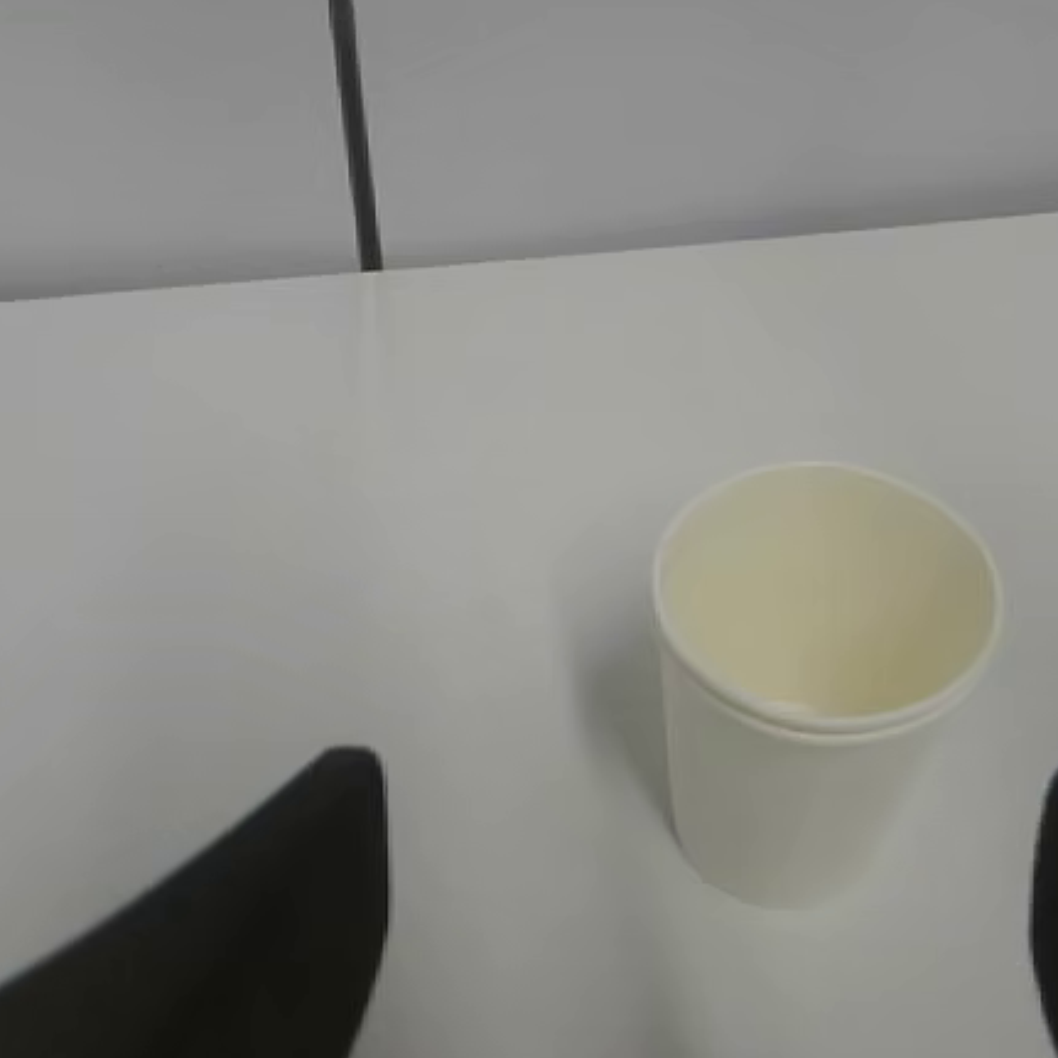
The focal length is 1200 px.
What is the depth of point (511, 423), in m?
0.414
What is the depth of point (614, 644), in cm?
34.4
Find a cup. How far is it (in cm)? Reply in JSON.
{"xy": [826, 597], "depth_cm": 28.9}
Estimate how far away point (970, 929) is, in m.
0.287
